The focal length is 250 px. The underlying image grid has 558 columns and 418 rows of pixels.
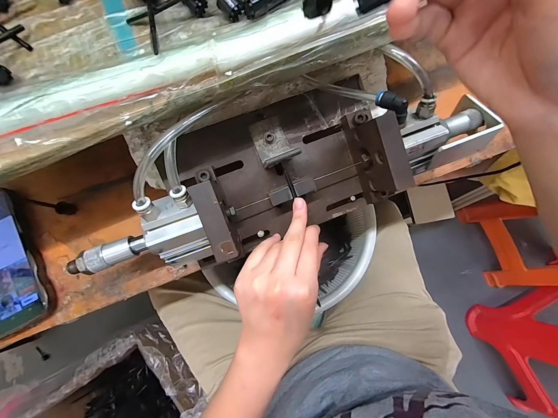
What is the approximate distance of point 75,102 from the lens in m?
0.17

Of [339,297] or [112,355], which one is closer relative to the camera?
[339,297]

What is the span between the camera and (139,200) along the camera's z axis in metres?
0.21

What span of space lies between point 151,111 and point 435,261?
1.26m

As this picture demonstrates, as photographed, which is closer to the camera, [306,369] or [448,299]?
[306,369]

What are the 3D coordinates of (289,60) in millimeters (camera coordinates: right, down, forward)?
(8, -120, 201)

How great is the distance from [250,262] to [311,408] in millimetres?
228

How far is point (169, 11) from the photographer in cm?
20.9

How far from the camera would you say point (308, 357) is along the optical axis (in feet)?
1.28

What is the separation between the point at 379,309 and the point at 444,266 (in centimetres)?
86.3

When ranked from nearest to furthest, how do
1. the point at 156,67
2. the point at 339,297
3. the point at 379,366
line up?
1. the point at 156,67
2. the point at 379,366
3. the point at 339,297

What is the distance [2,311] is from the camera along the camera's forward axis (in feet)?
0.90

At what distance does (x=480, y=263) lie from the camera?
1.02 m

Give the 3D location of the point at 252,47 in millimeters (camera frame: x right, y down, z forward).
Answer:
(-20, -121, 187)

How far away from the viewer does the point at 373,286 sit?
0.46 metres

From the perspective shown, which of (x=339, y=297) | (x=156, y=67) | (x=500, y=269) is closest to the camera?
(x=156, y=67)

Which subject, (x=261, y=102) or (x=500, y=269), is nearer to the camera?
(x=261, y=102)

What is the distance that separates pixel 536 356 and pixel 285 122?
1087mm

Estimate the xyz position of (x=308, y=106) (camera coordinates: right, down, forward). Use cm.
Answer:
(3.3, -11.6, 28.1)

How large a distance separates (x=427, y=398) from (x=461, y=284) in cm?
105.7

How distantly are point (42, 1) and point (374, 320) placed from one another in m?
0.56

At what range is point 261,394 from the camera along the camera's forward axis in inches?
8.84

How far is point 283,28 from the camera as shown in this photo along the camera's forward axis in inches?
7.45
